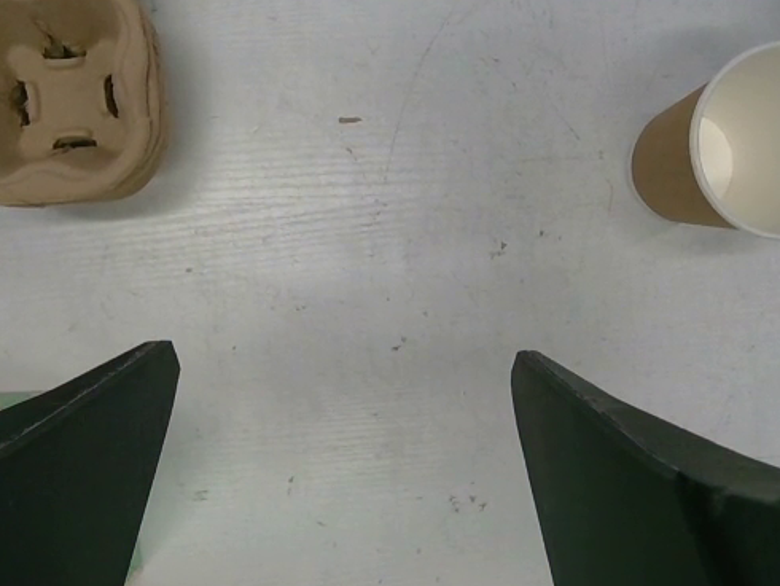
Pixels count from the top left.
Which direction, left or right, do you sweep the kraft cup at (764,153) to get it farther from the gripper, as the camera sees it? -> right
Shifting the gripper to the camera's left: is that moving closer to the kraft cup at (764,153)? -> no
